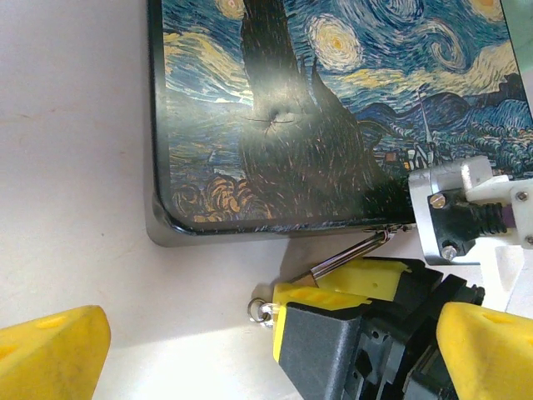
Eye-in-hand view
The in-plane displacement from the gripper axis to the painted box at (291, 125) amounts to 0.009 meters to the right and 0.038 meters up.
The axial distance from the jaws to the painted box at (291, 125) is 0.078 meters.
